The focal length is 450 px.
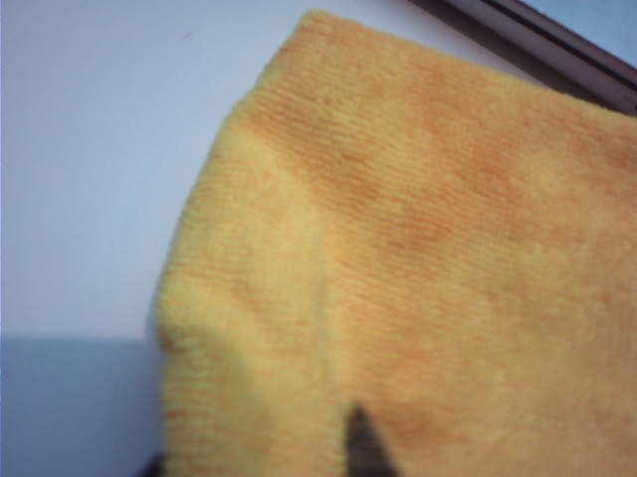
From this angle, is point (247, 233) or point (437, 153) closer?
point (247, 233)

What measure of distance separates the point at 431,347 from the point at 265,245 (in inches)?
1.77

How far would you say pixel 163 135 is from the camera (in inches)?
5.22

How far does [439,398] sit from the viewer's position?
0.100 metres

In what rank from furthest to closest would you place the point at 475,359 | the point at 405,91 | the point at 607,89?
the point at 607,89
the point at 405,91
the point at 475,359

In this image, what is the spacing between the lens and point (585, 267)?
11.7 centimetres

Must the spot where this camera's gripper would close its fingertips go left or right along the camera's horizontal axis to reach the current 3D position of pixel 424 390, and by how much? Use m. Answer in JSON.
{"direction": "right", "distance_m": 0.031}

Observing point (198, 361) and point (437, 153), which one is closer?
point (198, 361)

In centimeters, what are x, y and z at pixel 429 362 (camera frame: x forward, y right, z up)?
(10.3, 2.3, -2.8)

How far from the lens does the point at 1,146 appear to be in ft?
0.404

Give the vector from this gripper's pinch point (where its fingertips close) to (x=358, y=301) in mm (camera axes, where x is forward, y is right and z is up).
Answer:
(11, 17, 23)

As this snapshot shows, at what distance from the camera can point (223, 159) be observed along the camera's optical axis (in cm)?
11.1

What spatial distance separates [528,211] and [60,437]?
0.125 meters

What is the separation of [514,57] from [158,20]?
0.417 ft

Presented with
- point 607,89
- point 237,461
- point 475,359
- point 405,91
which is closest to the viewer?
point 237,461

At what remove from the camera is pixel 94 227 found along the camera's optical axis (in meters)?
0.119

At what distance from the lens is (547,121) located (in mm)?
132

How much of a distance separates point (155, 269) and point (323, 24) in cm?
8.4

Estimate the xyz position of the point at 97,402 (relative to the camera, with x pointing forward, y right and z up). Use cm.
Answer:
(10.3, -5.2, -3.7)

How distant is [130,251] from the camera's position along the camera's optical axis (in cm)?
11.8

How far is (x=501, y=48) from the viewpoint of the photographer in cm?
17.1

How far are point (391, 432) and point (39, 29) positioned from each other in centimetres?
15.4

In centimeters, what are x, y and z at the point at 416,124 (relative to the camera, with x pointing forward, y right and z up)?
(12.5, 2.5, 3.2)

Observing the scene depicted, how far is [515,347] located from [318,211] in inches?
2.25

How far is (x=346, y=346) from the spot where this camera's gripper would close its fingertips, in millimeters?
21
